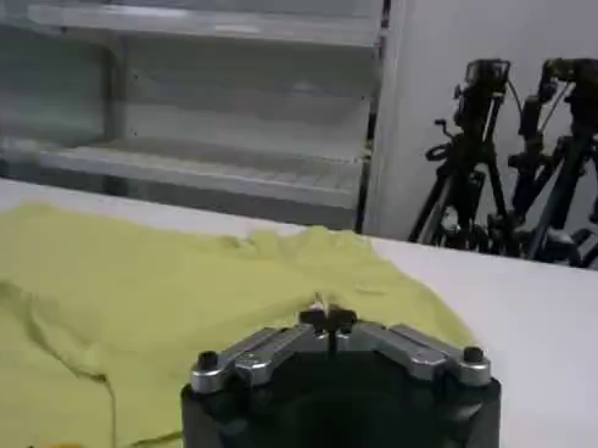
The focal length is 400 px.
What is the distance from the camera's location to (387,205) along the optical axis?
4.635 ft

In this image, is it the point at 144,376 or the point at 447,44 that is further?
the point at 447,44

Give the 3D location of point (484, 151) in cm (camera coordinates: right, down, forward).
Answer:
(41.6, -16.2, 88.8)

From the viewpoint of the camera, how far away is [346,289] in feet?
1.22

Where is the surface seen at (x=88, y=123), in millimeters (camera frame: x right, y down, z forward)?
(-714, -340, 1402)

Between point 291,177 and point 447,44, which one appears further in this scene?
point 447,44

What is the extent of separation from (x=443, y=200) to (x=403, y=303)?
2.292ft

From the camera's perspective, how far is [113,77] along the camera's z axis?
1.41 metres

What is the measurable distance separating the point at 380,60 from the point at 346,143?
0.50m

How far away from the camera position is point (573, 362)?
287mm

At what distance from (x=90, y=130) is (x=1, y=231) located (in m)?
1.08

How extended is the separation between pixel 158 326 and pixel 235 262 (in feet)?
0.41

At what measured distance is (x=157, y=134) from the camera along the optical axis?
56.94 inches

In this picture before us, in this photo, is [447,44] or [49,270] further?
[447,44]

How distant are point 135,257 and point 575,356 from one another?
1.289 feet

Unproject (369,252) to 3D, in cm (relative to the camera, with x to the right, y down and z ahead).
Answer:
(8.1, 3.3, 45.9)

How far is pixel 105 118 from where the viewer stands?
1.43 metres

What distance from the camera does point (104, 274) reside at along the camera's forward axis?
0.36 meters

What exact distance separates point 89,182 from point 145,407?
1.40 m

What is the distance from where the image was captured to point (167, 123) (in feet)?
4.67

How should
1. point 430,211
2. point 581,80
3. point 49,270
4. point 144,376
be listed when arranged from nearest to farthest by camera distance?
point 144,376 → point 49,270 → point 581,80 → point 430,211

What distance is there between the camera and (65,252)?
1.325 ft

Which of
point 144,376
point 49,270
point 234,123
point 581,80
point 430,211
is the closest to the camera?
point 144,376
